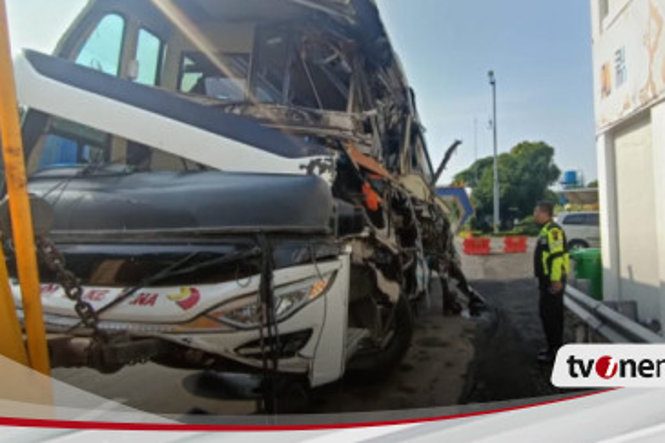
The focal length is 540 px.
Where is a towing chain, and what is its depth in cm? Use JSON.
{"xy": [70, 287], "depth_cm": 425.9}
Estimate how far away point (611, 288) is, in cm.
553.8
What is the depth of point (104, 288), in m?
4.631
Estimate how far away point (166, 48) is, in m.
5.694
